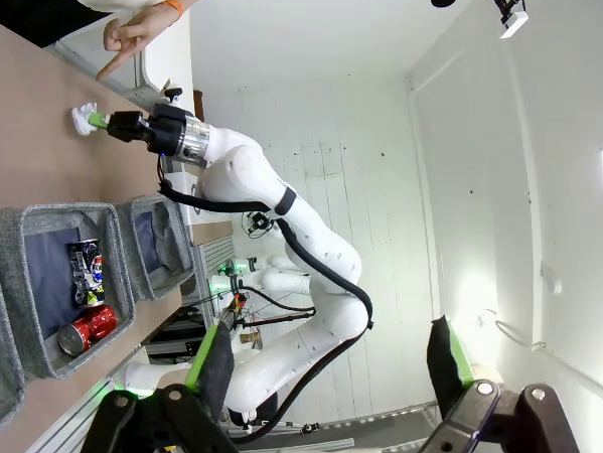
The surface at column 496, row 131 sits 211 cm from the camera.
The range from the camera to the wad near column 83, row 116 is 57 cm.
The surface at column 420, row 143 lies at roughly 346 cm from the camera.
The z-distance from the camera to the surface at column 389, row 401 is 370 cm.
